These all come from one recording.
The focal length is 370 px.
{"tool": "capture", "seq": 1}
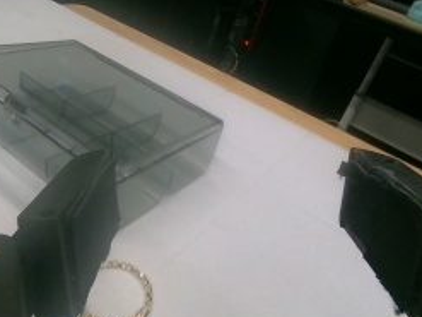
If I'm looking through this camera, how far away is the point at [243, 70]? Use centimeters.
210 centimeters
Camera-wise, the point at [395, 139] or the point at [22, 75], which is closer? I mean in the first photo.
The point at [22, 75]
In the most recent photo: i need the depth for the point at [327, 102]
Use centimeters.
169 centimeters
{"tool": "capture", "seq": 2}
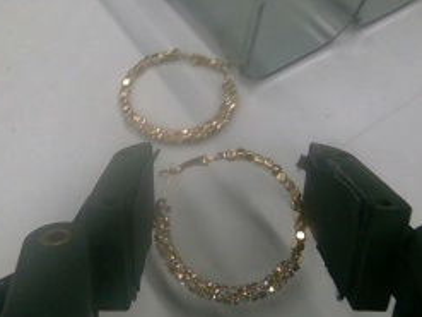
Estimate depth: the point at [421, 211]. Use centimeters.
13 centimeters
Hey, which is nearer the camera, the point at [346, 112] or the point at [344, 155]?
The point at [344, 155]
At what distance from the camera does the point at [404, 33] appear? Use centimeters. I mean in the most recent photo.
17 centimeters
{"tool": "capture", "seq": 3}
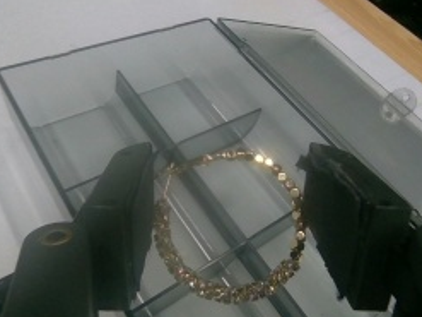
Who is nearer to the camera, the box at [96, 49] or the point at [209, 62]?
The box at [96, 49]
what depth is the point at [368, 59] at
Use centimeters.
31 centimeters
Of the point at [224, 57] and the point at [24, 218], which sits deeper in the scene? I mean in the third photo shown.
The point at [224, 57]
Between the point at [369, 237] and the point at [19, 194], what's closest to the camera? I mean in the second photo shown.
The point at [369, 237]
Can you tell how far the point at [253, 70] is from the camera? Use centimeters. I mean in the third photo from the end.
209 centimeters
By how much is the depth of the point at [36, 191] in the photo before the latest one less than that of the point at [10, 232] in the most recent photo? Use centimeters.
5 centimeters
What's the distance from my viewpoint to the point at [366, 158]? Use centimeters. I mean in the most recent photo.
24 centimeters
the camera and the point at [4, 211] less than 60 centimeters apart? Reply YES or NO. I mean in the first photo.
YES
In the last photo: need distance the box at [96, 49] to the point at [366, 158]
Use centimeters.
18 centimeters
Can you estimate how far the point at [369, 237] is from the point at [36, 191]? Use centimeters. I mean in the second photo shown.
10 centimeters
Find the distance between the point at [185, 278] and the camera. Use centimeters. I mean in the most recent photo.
9 centimeters
